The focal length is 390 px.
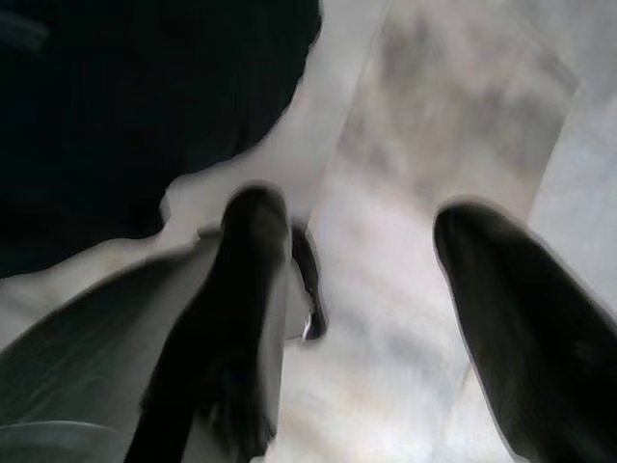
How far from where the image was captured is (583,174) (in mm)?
584

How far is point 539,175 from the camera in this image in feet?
1.929

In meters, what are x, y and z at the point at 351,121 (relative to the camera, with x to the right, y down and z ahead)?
(0.066, -0.168, 0.604)

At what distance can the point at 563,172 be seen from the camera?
0.586 metres

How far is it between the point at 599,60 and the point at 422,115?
0.271 metres

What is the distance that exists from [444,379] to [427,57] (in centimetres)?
49.5

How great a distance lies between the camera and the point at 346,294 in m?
0.606

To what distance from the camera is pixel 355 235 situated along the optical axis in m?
0.604

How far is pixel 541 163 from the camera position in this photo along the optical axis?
58.8 centimetres

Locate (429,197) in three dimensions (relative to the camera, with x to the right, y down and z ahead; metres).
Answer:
(0.184, -0.049, 0.596)

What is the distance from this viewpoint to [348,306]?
606mm

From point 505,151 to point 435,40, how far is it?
20.2cm

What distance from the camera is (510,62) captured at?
58.7 centimetres

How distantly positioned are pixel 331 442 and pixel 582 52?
0.709 metres

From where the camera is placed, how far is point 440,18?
0.593m

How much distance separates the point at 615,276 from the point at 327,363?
0.453 meters

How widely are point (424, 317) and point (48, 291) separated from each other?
2.039 ft

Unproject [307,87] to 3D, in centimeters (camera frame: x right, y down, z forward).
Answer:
(-0.3, -22.3, 61.0)
